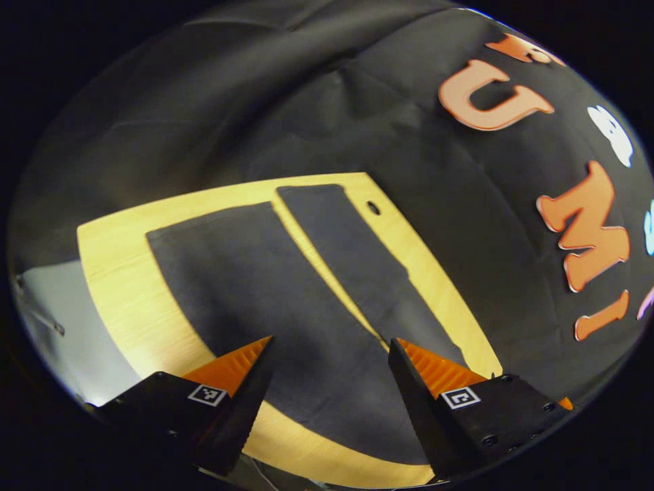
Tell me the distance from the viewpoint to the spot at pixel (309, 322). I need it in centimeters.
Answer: Depth: 26.7 centimeters.
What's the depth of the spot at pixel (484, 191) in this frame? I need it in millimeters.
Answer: 544 millimeters.
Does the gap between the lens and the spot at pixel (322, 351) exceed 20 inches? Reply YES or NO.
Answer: NO
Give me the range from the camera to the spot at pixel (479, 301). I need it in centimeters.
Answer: It's 60.8 centimeters away.
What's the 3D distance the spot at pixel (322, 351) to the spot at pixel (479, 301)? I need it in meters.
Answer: Roughly 0.652 meters in a straight line.
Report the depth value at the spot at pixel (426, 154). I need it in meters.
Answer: Depth: 0.614 meters.
